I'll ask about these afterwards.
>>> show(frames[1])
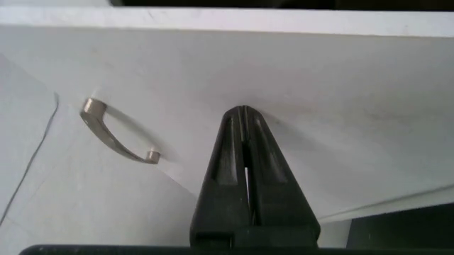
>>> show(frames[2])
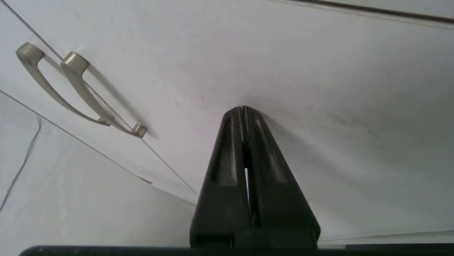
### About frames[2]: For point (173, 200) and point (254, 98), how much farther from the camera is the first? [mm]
703 mm

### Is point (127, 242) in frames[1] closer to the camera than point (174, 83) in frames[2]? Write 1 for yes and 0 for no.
0

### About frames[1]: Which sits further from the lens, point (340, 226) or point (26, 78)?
Point (26, 78)

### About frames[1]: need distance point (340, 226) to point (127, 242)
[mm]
741 mm

